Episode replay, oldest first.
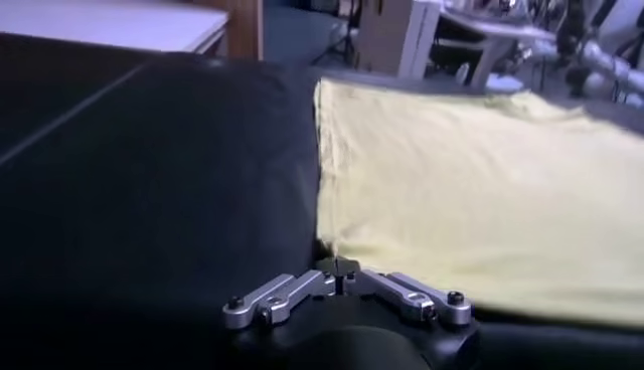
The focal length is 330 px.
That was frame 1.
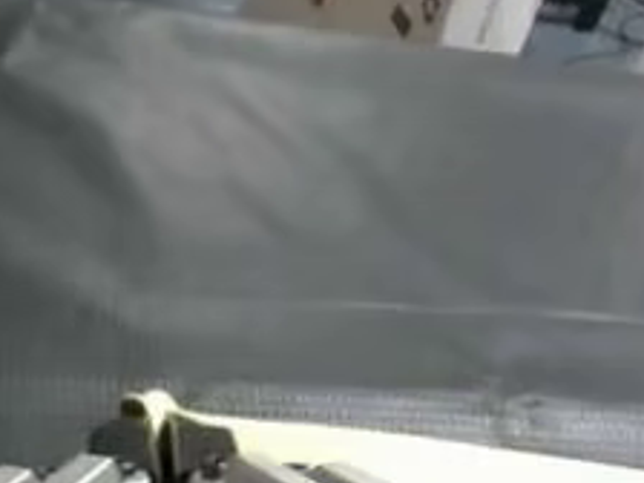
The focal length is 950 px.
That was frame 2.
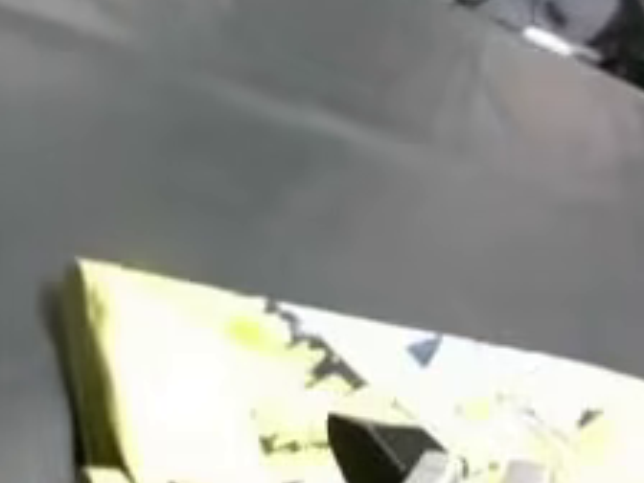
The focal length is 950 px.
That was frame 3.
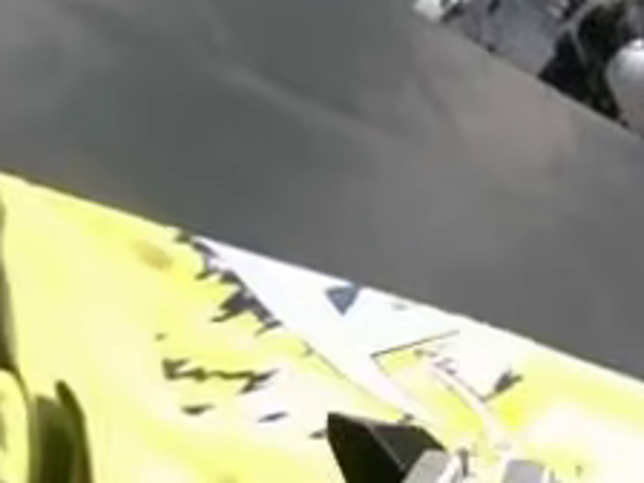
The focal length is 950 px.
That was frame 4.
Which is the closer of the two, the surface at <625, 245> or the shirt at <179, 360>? shirt at <179, 360>
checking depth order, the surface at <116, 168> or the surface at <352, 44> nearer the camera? surface at <116, 168>
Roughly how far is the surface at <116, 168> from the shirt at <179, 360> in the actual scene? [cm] 8.3
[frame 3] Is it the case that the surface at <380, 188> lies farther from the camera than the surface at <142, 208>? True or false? true
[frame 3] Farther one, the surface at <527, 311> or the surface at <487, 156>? surface at <487, 156>
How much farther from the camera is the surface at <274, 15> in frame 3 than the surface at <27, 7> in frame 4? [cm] 16.4
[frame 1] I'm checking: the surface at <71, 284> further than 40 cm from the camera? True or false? false
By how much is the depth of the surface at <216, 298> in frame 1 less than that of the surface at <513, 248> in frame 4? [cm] 26.2
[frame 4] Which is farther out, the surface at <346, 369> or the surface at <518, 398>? surface at <518, 398>
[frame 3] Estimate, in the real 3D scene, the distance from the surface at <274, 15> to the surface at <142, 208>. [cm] 20.6
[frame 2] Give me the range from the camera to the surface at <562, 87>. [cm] 42.7
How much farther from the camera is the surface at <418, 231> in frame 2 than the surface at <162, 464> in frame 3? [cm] 4.7
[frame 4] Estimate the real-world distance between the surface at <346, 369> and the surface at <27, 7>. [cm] 18.8
